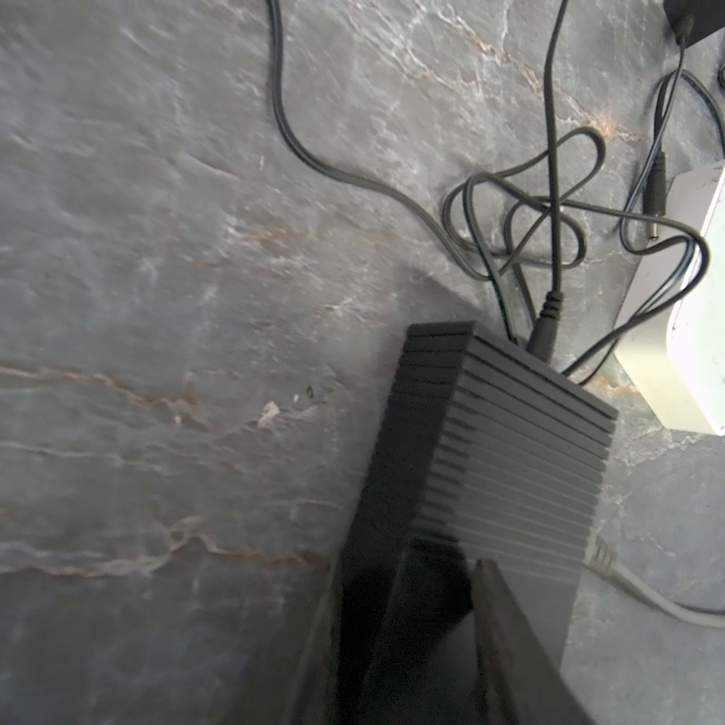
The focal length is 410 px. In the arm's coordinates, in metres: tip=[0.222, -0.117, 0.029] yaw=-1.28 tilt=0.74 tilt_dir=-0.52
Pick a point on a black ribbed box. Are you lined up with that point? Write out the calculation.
Black ribbed box: at (490, 454)
Spot straight below the gripper: (391, 592)
Gap right in the picture ≈ 0.022 m
Gap up in the picture ≈ 0.029 m
Picture right, in the arm's axes = (cos(yaw), sin(yaw)) = (cos(-1.28), sin(-1.28)) = (0.287, -0.958)
Picture up, in the arm's axes = (-sin(yaw), cos(yaw)) = (0.958, 0.287)
Move = gap right × picture right + gap up × picture up = 0.022 × (0.287, -0.958) + 0.029 × (0.958, 0.287) = (0.034, -0.013) m
New position = tip + move = (0.222, -0.117) + (0.034, -0.013) = (0.256, -0.130) m
Length of the move = √(0.034² + (-0.013)²) = 0.036 m
Lined up (within 0.02 m)? 0.036 ≥ 0.02, so no
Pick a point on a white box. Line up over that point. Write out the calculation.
White box: at (684, 356)
Spot straight below the gripper: (391, 592)
Gap right in the picture ≈ 0.131 m
Gap up in the picture ≈ 0.052 m
Picture right, in the arm's axes = (cos(yaw), sin(yaw)) = (cos(-1.28), sin(-1.28)) = (0.287, -0.958)
Picture up, in the arm's axes = (-sin(yaw), cos(yaw)) = (0.958, 0.287)
Move = gap right × picture right + gap up × picture up = 0.131 × (0.287, -0.958) + 0.052 × (0.958, 0.287) = (0.087, -0.111) m
New position = tip + move = (0.222, -0.117) + (0.087, -0.111) = (0.309, -0.228) m
Length of the move = √(0.087² + (-0.111)²) = 0.141 m
Lined up to begin with (within 0.02 m)? 0.141 ≥ 0.02, so no
